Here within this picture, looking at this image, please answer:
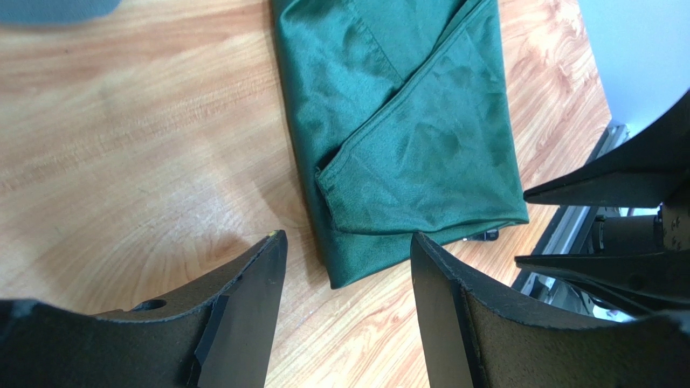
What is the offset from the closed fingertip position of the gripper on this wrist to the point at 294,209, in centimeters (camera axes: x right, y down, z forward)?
(-2.8, -1.2, 3.5)

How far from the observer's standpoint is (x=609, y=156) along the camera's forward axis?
0.20 metres

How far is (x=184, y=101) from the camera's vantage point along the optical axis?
15.6 centimetres

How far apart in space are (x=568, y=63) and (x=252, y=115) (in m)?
0.48

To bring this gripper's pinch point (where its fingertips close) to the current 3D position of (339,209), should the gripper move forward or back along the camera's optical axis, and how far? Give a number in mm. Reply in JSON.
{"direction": "forward", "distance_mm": 46}

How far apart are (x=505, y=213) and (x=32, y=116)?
12.11 inches

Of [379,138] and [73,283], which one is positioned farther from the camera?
[379,138]

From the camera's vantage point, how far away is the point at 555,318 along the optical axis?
0.06 m

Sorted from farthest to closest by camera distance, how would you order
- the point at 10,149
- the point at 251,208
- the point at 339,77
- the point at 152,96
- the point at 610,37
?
1. the point at 610,37
2. the point at 339,77
3. the point at 251,208
4. the point at 152,96
5. the point at 10,149

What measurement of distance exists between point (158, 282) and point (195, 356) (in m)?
0.09

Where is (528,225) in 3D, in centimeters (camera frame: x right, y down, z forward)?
(17.8, 2.8, 34.7)

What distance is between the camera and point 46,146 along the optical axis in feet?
0.41

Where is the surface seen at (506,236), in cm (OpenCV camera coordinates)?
(14.3, 3.6, 31.8)

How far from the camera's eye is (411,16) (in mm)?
256

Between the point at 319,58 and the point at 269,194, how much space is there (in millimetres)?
84

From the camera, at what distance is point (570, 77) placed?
0.47 m

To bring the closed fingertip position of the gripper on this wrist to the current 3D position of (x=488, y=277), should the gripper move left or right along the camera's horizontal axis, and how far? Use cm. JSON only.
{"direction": "right", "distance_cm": 3.9}

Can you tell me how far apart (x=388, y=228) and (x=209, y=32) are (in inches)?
5.60

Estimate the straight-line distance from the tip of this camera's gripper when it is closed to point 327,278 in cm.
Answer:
5.1

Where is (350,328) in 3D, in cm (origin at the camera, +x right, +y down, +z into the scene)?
(0.0, 7.5, 19.8)

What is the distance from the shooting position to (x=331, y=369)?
187 millimetres

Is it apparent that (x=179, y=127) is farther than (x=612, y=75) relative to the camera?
No

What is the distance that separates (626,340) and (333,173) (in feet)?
0.54

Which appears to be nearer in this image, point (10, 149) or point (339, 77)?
point (10, 149)

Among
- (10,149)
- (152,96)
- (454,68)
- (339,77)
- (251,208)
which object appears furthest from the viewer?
(454,68)

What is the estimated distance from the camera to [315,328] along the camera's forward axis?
0.603 feet

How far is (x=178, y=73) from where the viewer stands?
155 millimetres
